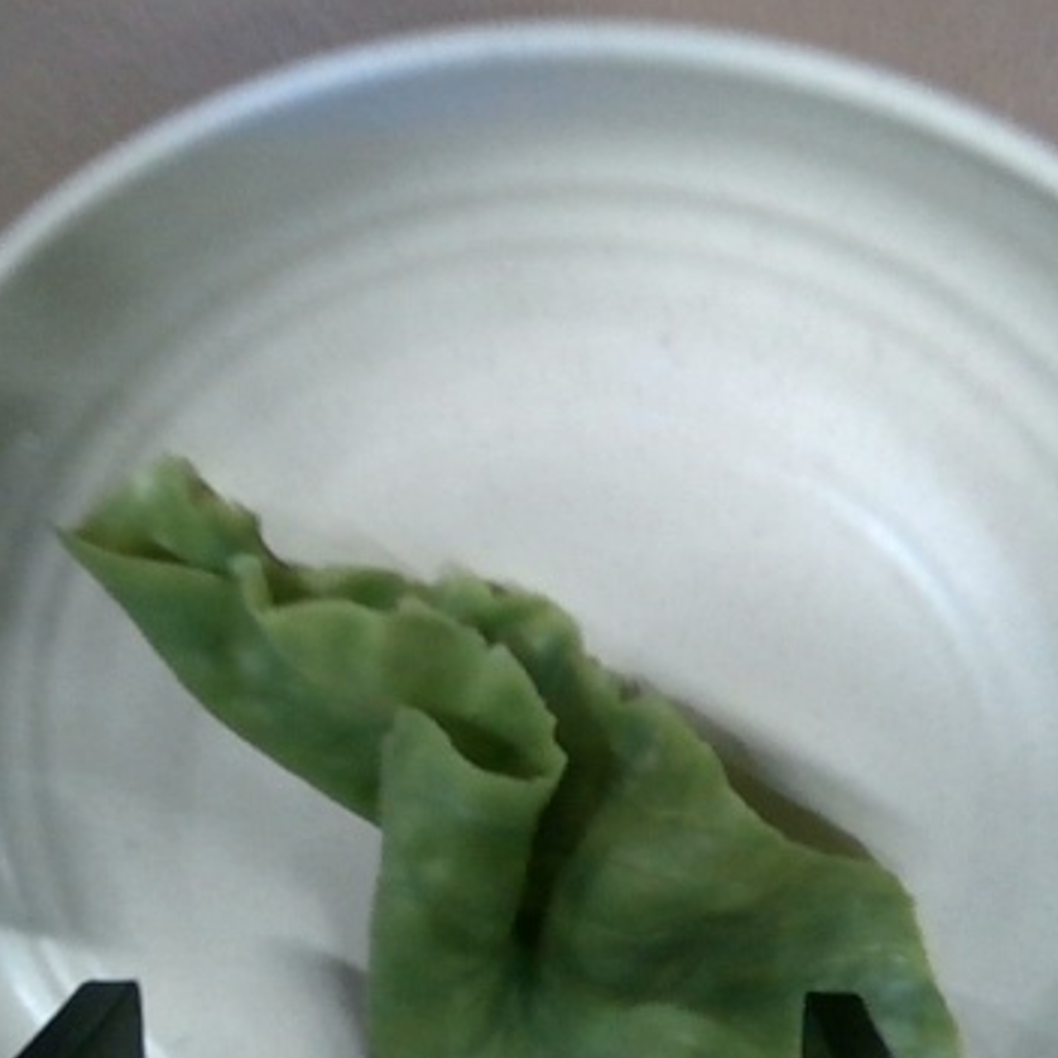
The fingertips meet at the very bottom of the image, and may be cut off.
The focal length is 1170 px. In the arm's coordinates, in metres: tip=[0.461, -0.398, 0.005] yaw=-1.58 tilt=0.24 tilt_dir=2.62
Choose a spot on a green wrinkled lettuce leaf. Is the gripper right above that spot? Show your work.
Green wrinkled lettuce leaf: at (602, 942)
Going straight down, the gripper lands at: (474, 1051)
Offset right in the image ≈ 0.018 m
Offset up in the image ≈ 0.022 m
Image right, in the arm's axes = (cos(yaw), sin(yaw)) = (cos(-1.58), sin(-1.58)) = (-0.009, -1.000)
Image up, in the arm's axes = (-sin(yaw), cos(yaw)) = (1.000, -0.009)
Move = offset right × image right + offset up × image up = 0.018 × (-0.009, -1.000) + 0.022 × (1.000, -0.009) = (0.022, -0.018) m
New position = tip + move = (0.461, -0.398) + (0.022, -0.018) = (0.483, -0.416) m
Distance to move = √(0.022² + (-0.018)²) = 0.028 m
Lined up (within 0.02 m)? 0.028 ≥ 0.02, so no
